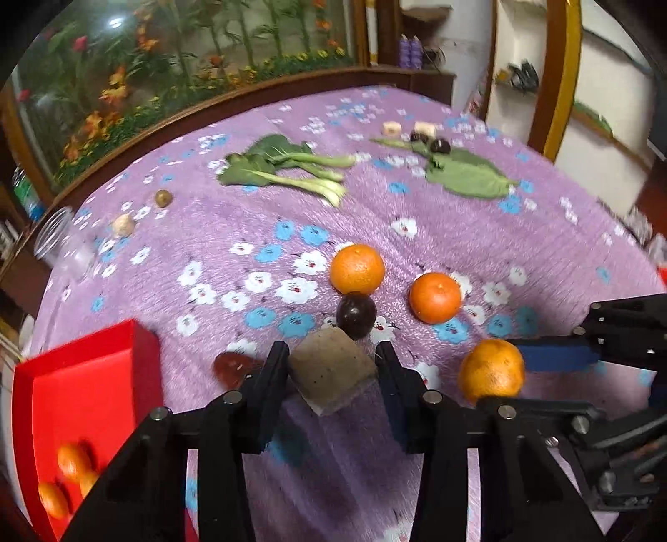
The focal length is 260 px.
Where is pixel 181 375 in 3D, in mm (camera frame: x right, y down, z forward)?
(-104, 65, 145)

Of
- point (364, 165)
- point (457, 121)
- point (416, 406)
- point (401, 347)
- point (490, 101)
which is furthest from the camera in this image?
point (490, 101)

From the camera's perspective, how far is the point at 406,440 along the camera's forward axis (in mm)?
66

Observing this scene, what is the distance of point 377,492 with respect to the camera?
0.098m

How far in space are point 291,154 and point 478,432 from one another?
315mm

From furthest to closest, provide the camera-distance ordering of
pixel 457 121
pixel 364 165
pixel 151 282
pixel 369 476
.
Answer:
pixel 457 121
pixel 364 165
pixel 151 282
pixel 369 476

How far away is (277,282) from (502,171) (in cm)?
32.0

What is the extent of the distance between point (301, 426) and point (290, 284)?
0.097 meters

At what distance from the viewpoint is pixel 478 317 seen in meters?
0.154

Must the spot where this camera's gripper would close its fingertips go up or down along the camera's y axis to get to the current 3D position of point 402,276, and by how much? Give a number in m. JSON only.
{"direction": "up", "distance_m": 0.038}

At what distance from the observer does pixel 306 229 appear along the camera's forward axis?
0.209 metres

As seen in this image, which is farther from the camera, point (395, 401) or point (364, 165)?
point (364, 165)

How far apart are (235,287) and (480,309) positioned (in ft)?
0.591

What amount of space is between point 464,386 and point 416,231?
0.441ft

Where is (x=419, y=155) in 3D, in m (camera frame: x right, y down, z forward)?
(0.113, -0.163, 0.292)

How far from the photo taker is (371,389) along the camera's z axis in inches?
5.29

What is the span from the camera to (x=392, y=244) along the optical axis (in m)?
0.192

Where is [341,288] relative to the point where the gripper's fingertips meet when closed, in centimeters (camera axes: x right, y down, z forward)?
(0.6, -3.0, 3.0)

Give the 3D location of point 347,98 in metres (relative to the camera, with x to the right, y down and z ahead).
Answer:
(0.034, -0.421, 0.481)

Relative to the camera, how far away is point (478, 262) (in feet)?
0.599

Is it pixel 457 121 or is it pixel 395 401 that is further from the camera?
pixel 457 121

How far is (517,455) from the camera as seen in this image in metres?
0.044

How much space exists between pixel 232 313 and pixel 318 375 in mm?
97

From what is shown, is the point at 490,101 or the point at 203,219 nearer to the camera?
the point at 203,219

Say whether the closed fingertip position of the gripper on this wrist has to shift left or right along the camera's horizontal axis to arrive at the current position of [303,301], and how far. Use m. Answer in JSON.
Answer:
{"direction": "left", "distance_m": 0.020}

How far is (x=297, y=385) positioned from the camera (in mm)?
105

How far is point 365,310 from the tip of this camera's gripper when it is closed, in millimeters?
30
